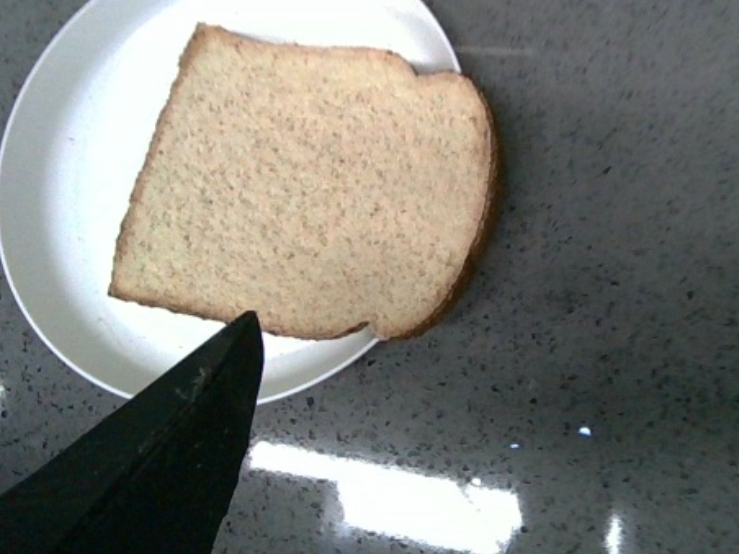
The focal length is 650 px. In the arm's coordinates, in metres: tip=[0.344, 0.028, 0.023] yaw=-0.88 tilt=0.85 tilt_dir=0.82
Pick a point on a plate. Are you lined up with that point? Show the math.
Plate: at (92, 98)
Where the gripper would land if lowered vertically: (543, 368)
Error right in the picture: about -0.188 m
Error up in the picture: about 0.109 m
Picture right, in the arm's axes = (cos(yaw), sin(yaw)) = (cos(-0.88), sin(-0.88)) = (0.637, -0.771)
Picture up, in the arm's axes = (-sin(yaw), cos(yaw)) = (0.771, 0.637)
Move = error right * picture right + error up * picture up = -0.188 * (0.637, -0.771) + 0.109 * (0.771, 0.637) = (-0.036, 0.214) m
Goal = tip + move = (0.344, 0.028) + (-0.036, 0.214) = (0.308, 0.242) m
Distance to move = sqrt((-0.036)^2 + 0.214^2) = 0.217 m
Lined up (within 0.02 m)? 0.217 >= 0.02, so no
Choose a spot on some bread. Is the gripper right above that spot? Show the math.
Bread: at (317, 185)
Where the gripper would land if lowered vertically: (543, 368)
Error right in the picture: about -0.077 m
Error up in the picture: about 0.061 m
Picture right, in the arm's axes = (cos(yaw), sin(yaw)) = (cos(-0.88), sin(-0.88)) = (0.637, -0.771)
Picture up, in the arm's axes = (-sin(yaw), cos(yaw)) = (0.771, 0.637)
Move = error right * picture right + error up * picture up = -0.077 * (0.637, -0.771) + 0.061 * (0.771, 0.637) = (-0.002, 0.098) m
Goal = tip + move = (0.344, 0.028) + (-0.002, 0.098) = (0.342, 0.126) m
Distance to move = sqrt((-0.002)^2 + 0.098^2) = 0.098 m
Lined up (within 0.02 m)? 0.098 >= 0.02, so no
